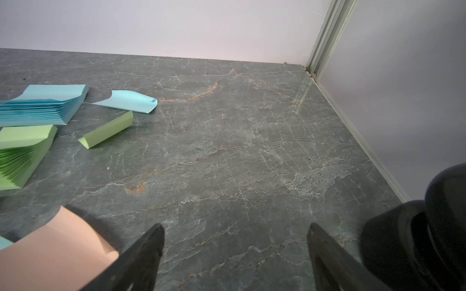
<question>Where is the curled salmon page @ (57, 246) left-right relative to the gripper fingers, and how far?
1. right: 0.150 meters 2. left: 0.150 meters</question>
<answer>2.</answer>
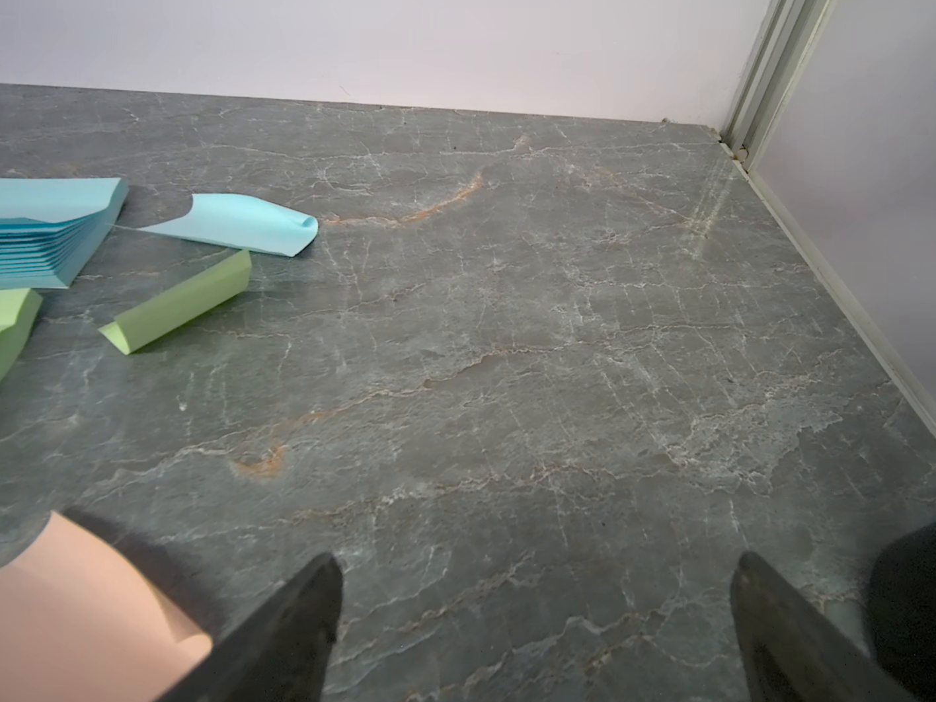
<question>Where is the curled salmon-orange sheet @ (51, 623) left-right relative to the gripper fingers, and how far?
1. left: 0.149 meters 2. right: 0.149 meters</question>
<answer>1.</answer>
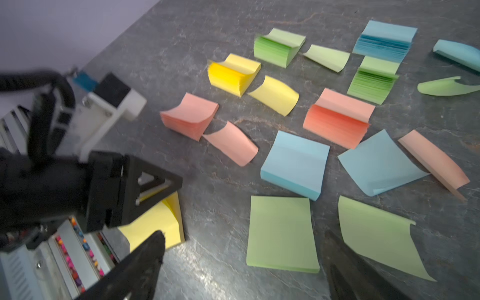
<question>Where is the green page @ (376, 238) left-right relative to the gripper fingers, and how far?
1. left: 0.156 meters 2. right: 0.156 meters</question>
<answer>2.</answer>
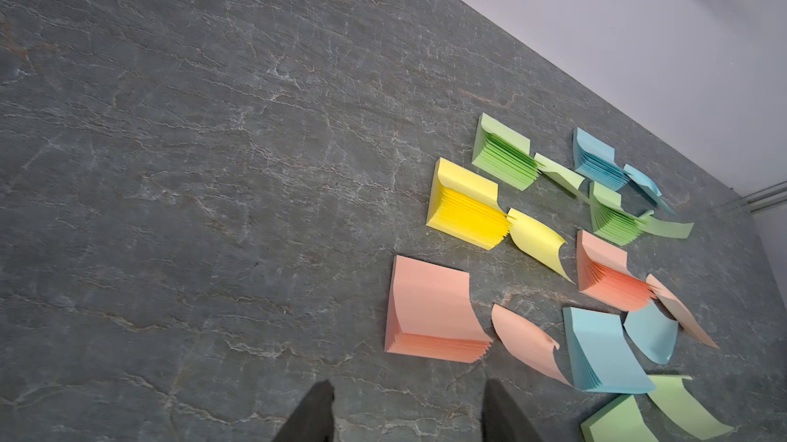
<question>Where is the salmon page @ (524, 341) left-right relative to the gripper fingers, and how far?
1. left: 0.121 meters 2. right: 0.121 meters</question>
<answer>2.</answer>
